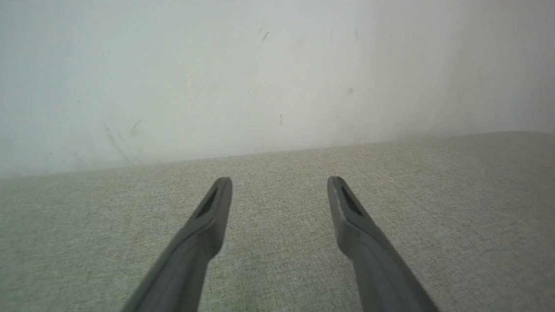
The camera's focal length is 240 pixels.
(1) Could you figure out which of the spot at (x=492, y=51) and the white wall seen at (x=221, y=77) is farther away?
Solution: spot at (x=492, y=51)
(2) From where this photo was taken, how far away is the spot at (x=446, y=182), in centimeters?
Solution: 23.0
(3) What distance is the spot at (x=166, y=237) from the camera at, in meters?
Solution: 0.176
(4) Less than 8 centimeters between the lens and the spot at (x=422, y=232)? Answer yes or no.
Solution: No
